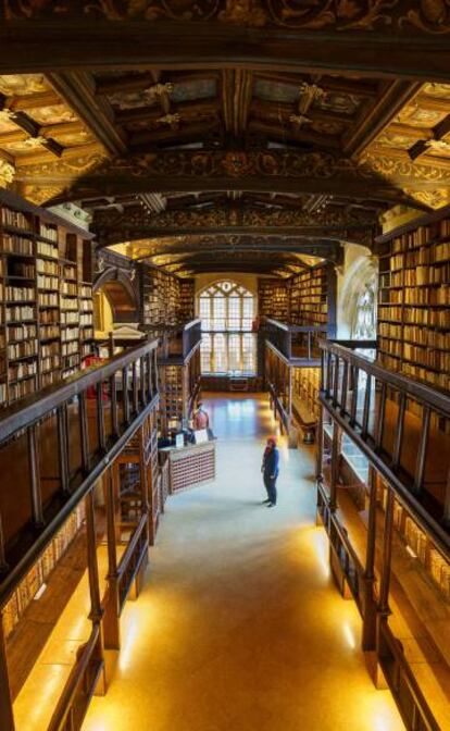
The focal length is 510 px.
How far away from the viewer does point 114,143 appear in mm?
5305

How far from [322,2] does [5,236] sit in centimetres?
396

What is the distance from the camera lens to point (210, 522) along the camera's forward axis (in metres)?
7.62

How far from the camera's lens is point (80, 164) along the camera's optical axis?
226 inches

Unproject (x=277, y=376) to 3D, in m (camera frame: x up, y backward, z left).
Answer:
(-0.34, -15.24, -1.59)

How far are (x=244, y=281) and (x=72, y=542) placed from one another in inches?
657

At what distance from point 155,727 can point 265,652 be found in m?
1.25

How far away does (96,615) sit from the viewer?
4082 mm

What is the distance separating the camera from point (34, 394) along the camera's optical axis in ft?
8.87

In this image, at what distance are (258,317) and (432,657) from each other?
1793 cm

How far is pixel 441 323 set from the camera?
6008 millimetres

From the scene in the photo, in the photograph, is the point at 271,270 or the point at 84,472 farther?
the point at 271,270

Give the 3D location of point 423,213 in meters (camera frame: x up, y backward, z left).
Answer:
(1.98, -6.62, -2.59)

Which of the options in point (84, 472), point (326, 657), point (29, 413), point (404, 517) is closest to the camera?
point (29, 413)

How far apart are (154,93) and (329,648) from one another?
5353 mm

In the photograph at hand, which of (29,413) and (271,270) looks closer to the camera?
(29,413)

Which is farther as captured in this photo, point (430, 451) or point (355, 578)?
point (355, 578)

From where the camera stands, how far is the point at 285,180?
19.0ft

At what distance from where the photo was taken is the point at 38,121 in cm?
475

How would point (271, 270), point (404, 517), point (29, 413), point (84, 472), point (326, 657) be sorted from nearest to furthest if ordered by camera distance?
point (29, 413) → point (84, 472) → point (326, 657) → point (404, 517) → point (271, 270)

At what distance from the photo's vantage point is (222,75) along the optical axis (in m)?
4.29

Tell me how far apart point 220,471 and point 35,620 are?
5.91 metres

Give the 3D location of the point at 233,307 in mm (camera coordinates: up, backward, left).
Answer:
(2461, -21438, -345)
